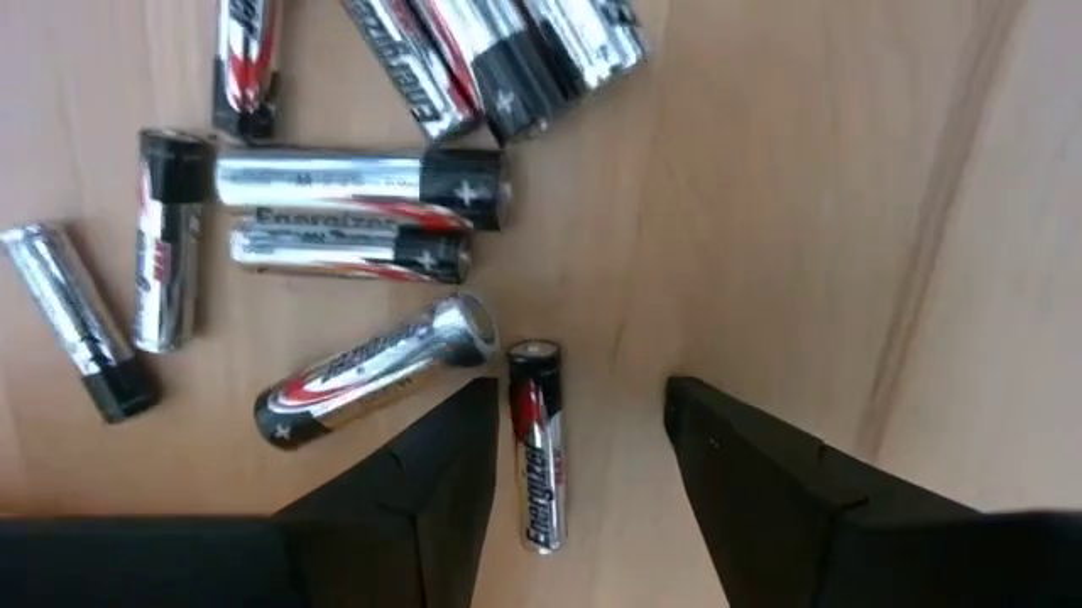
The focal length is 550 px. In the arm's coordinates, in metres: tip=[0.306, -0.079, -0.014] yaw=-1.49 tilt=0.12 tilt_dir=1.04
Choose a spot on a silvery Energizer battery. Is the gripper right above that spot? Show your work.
Silvery Energizer battery: pixel (448, 338)
Going straight down, the gripper lands at: (596, 404)
Error right in the image ≈ -0.025 m
Error up in the image ≈ 0.018 m
Image right, in the arm's axes = (cos(yaw), sin(yaw)) = (cos(-1.49), sin(-1.49)) = (0.081, -0.997)
Image up, in the arm's axes = (-sin(yaw), cos(yaw)) = (0.997, 0.081)
Move = error right · image right + error up · image up = -0.025 · (0.081, -0.997) + 0.018 · (0.997, 0.081) = (0.016, 0.026) m
New position = tip + move = (0.306, -0.079) + (0.016, 0.026) = (0.322, -0.053) m
Length of the move = √(0.016² + 0.026²) = 0.031 m
Lined up (within 0.02 m)? 0.031 ≥ 0.02, so no
